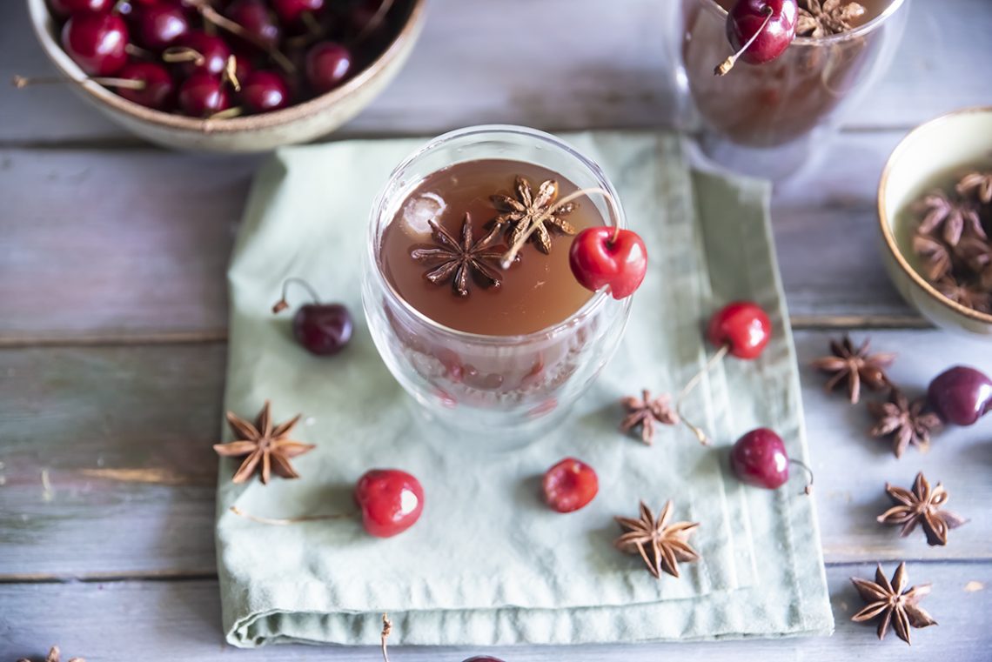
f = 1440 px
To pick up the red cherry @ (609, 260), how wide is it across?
roughly 0.023 m

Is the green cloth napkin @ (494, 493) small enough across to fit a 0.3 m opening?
Yes.

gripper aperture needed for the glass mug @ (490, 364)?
About 0.086 m, judging by the image.

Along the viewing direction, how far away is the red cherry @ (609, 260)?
Close to 0.424 m.

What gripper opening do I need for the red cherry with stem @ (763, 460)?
About 0.019 m.

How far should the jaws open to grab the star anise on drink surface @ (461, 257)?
0.033 m, roughly.

